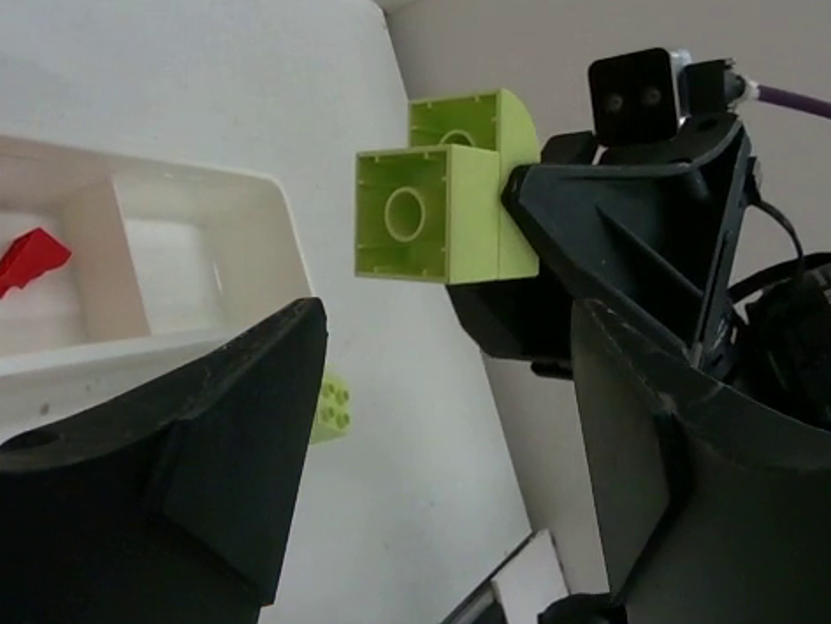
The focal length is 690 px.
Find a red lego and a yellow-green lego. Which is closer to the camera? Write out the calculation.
Red lego: at (36, 253), depth: about 30.3 cm
Yellow-green lego: at (332, 410), depth: about 43.6 cm
Depths: 30.3 < 43.6
Closer to the camera: red lego
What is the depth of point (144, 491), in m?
0.068
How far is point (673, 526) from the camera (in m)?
0.075
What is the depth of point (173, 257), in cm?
40.6
